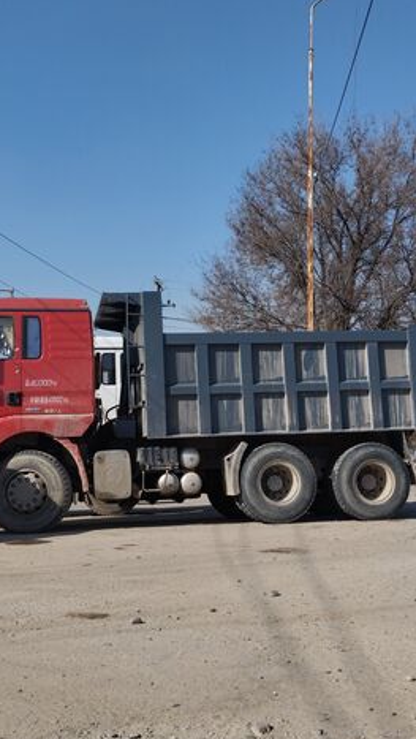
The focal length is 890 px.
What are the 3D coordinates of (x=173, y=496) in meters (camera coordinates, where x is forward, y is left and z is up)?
(13.73, 0.54, -1.96)

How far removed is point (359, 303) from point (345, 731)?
27.6 metres

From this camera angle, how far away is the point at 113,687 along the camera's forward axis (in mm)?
5277

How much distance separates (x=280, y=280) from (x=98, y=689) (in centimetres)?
2775

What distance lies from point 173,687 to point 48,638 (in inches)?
60.3

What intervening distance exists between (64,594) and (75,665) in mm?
2362

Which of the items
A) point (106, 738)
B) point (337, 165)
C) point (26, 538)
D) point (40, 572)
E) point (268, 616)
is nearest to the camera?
point (106, 738)

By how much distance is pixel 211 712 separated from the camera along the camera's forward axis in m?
4.81

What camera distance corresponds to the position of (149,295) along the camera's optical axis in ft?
43.8

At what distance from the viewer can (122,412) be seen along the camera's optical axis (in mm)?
13898

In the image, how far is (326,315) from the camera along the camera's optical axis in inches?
1228

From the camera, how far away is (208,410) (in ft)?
43.8

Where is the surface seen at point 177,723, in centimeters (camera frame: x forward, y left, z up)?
(465, 16, -186)

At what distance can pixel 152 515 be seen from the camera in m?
17.0

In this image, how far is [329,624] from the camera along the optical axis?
6.80 m

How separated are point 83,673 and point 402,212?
27743mm

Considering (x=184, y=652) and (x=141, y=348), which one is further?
(x=141, y=348)

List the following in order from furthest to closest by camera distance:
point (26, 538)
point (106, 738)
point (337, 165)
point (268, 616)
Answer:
point (337, 165), point (26, 538), point (268, 616), point (106, 738)

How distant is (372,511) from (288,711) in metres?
9.33

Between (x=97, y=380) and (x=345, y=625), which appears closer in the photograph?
(x=345, y=625)

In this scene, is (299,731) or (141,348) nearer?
(299,731)

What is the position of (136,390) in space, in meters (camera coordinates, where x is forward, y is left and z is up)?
(13.72, 1.10, -0.32)

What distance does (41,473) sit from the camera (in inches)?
506
